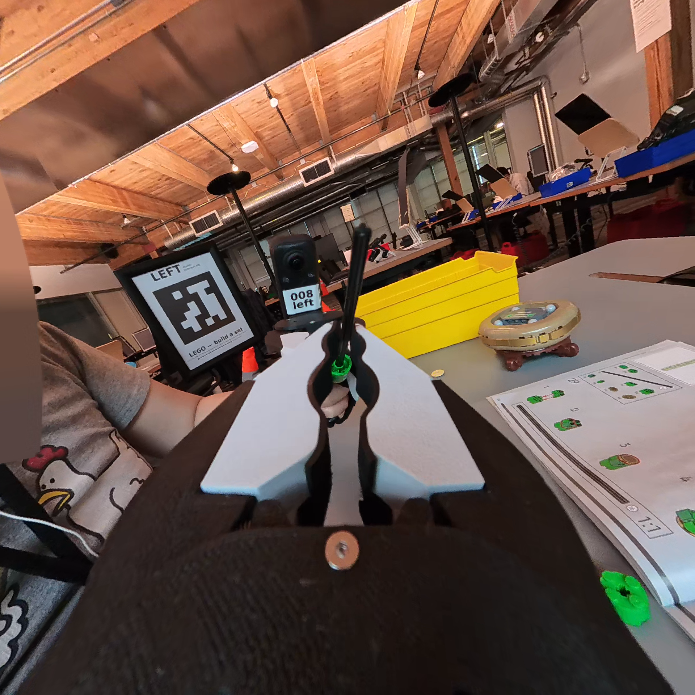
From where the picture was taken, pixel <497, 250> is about 410 cm away.
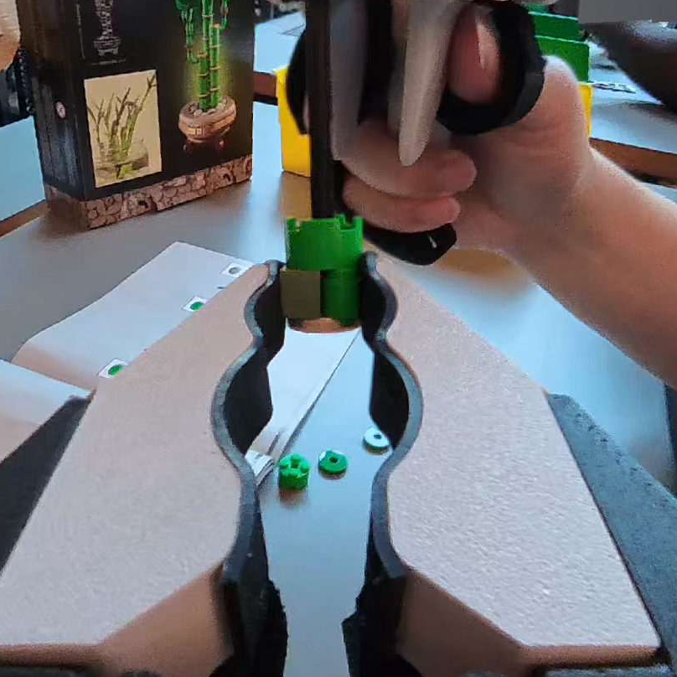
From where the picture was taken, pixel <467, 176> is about 23 cm away.
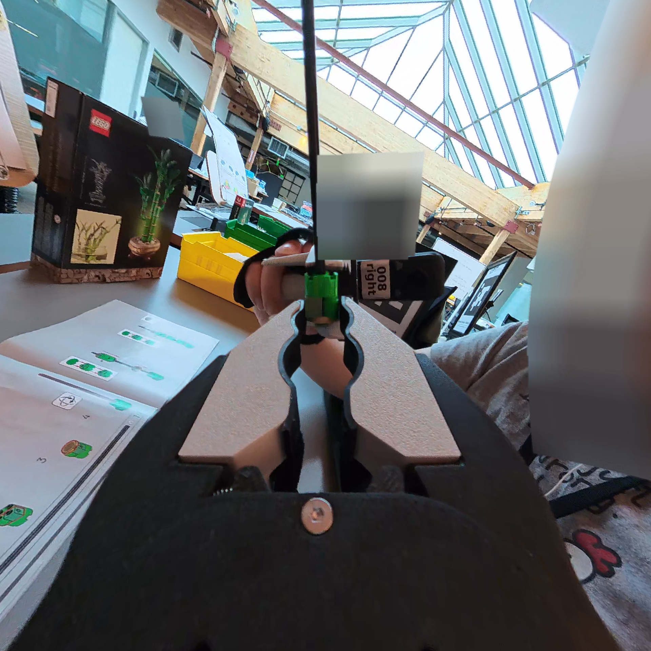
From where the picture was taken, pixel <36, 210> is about 38 cm away.
